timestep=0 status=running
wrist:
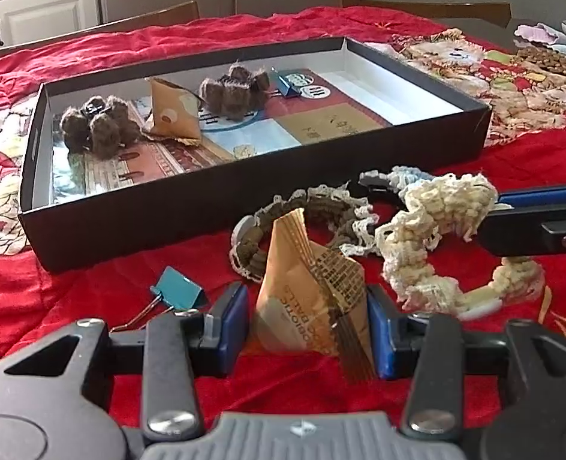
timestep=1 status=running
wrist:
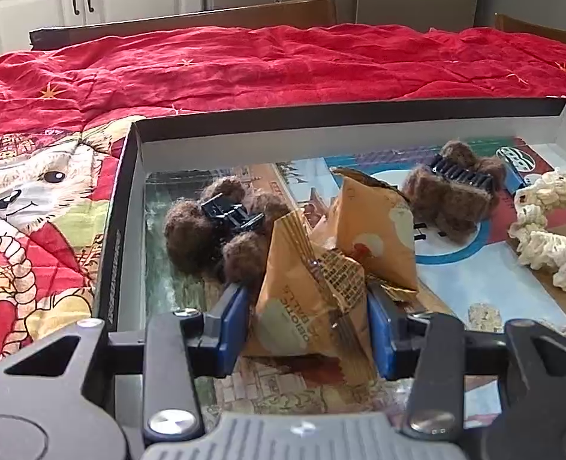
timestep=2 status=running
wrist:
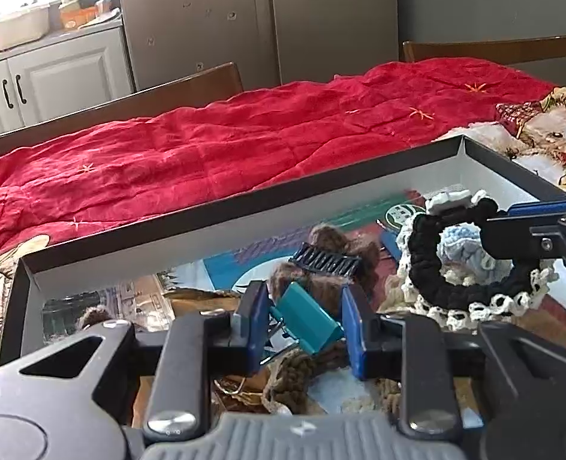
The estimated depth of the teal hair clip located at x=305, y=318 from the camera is 5.6 in.
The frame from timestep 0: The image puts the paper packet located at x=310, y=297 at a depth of 5.3 in.
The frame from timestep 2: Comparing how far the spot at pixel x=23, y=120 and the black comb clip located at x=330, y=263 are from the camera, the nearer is the black comb clip located at x=330, y=263.
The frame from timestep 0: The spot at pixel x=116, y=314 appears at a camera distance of 7.9 in.
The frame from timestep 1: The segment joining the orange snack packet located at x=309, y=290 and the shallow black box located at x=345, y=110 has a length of 6.0 in.
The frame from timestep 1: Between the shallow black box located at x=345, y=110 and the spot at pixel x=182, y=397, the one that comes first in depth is the spot at pixel x=182, y=397.
